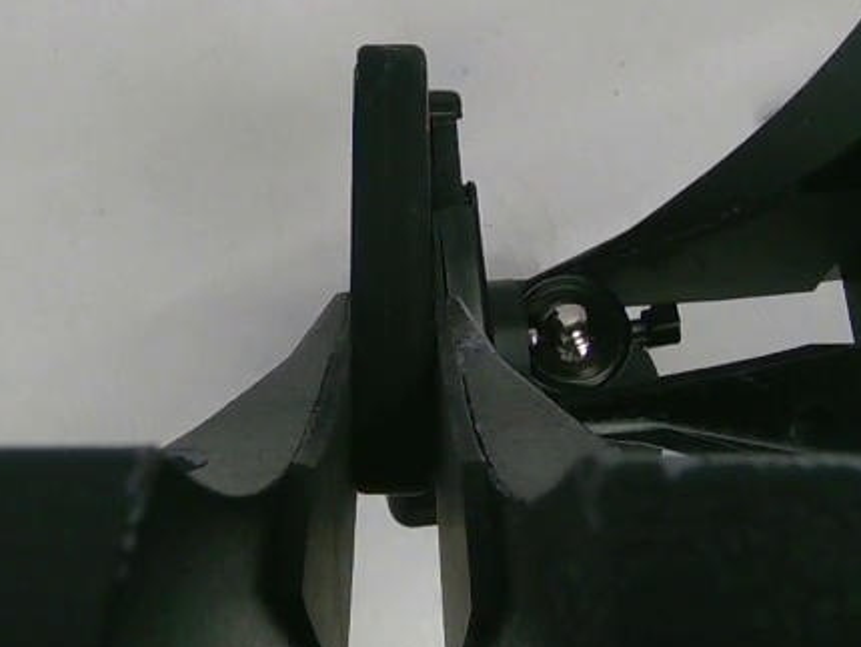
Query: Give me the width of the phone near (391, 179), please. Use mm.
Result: 13 mm
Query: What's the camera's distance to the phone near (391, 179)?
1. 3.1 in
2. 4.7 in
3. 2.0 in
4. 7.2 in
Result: 2
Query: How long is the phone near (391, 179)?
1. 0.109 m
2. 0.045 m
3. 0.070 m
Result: 3
